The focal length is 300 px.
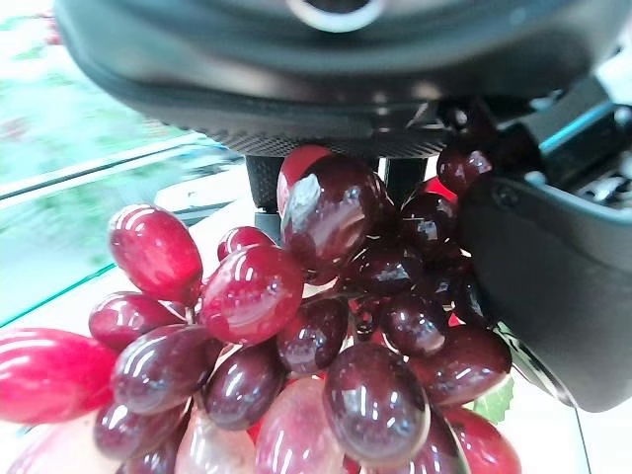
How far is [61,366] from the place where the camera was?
0.065m

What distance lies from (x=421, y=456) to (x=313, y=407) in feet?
0.087

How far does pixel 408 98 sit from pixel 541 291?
0.048 m

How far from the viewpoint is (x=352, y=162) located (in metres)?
0.073

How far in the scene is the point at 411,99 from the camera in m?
0.054

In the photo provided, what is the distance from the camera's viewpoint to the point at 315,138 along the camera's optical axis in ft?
0.257

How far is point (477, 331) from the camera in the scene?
0.077 m

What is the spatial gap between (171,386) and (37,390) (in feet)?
0.089

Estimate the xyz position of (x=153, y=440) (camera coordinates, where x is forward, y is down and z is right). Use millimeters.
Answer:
(69, 46, -42)

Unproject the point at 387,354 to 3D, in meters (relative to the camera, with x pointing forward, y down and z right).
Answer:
(0.066, 0.024, 0.012)

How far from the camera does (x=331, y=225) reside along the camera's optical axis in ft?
0.229

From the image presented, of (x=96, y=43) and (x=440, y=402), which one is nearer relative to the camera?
(x=96, y=43)

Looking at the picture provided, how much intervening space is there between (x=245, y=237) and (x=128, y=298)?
33mm

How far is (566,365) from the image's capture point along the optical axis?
66 millimetres

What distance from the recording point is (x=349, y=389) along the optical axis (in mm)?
61

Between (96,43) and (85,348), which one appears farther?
(85,348)

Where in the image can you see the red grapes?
(326, 346)
